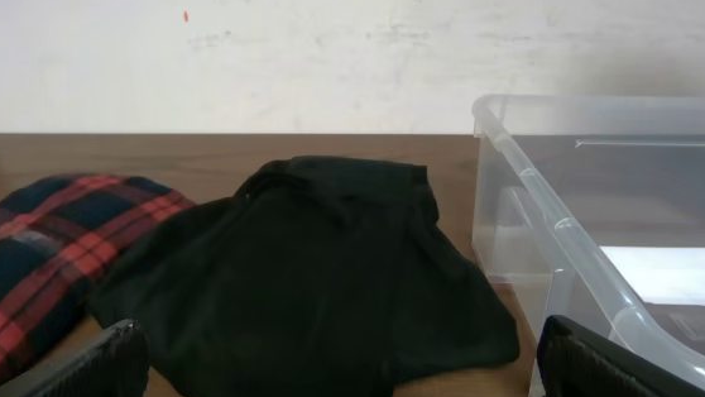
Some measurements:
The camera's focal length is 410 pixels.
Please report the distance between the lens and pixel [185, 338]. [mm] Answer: ~242 millimeters
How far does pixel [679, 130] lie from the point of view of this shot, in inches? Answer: ~14.2 inches
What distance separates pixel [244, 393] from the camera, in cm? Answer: ~22.2 centimeters
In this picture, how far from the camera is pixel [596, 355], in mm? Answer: ~76 millimeters
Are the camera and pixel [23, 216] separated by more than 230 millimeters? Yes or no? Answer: yes
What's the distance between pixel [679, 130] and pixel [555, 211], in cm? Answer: ~23.5 centimeters
